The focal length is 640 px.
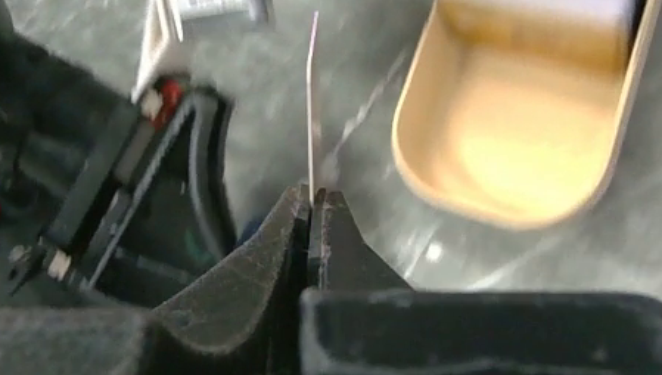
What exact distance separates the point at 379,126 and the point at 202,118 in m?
0.124

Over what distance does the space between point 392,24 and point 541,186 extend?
0.131 meters

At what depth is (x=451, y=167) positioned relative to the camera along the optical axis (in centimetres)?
33.9

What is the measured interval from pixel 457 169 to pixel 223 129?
0.124 m

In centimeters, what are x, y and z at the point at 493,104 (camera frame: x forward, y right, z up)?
(33.5, 8.6, 4.4)

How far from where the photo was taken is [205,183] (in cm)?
28.6

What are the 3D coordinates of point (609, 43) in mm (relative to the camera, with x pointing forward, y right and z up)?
(273, 123, 63)

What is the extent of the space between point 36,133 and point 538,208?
0.236 metres

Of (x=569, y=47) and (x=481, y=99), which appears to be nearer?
(x=569, y=47)

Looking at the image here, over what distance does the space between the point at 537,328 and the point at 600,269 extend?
29.4cm

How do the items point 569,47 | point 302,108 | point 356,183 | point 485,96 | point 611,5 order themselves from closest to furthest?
1. point 611,5
2. point 569,47
3. point 485,96
4. point 356,183
5. point 302,108

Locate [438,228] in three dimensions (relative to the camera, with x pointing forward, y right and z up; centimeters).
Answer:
(34.2, 5.7, -2.1)

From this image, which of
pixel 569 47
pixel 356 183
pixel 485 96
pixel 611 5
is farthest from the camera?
pixel 356 183

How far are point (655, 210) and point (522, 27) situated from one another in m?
0.105

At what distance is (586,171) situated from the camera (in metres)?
0.308

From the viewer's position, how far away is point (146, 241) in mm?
284

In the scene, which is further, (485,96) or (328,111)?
(328,111)

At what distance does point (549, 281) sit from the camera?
313 mm

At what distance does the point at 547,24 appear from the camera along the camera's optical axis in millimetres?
281

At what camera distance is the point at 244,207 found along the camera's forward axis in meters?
0.400

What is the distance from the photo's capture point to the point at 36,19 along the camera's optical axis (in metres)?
0.526

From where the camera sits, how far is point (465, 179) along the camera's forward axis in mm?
336

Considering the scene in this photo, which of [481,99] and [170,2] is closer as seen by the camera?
[170,2]
